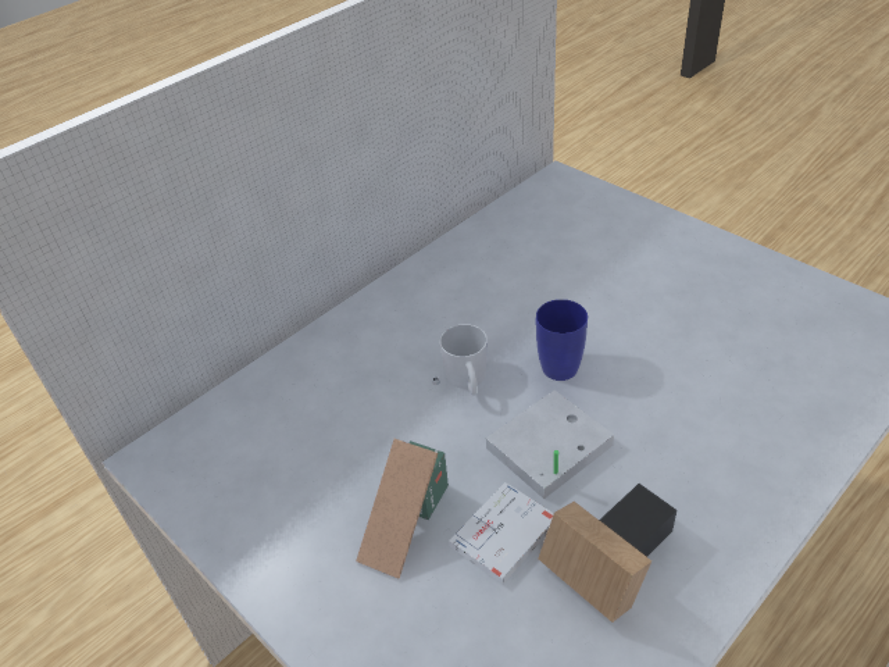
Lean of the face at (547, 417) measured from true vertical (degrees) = 90 deg
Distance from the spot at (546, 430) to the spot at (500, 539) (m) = 0.193 metres
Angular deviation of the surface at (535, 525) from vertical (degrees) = 89 deg
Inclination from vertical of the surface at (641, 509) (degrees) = 90 deg
